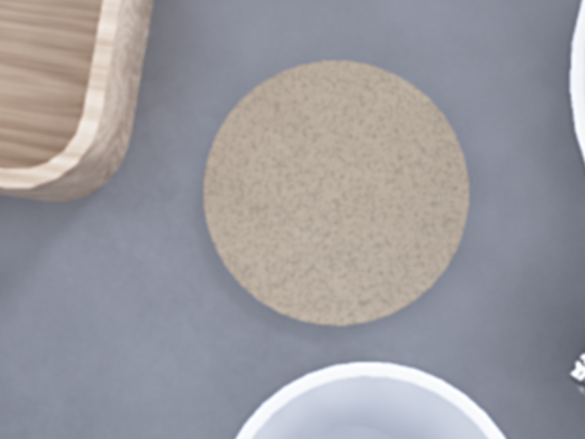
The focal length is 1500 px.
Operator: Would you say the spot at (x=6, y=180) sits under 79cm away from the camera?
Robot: Yes.
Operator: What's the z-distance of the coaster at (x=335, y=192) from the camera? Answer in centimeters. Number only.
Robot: 51.6
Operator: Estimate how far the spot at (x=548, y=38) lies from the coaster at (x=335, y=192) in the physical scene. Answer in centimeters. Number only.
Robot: 9.1
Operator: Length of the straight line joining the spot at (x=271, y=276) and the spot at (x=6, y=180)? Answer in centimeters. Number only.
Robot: 10.1
